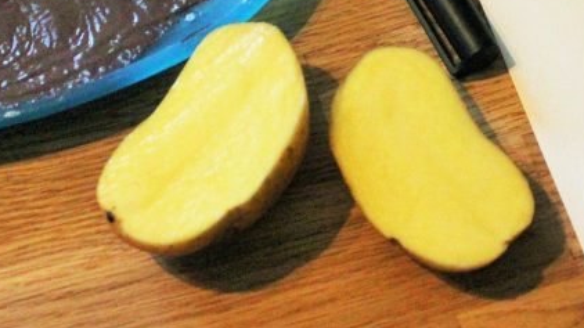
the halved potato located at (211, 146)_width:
44 mm
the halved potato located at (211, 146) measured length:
75 mm
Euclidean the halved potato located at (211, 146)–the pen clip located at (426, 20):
90 mm
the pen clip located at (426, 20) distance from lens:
580 mm
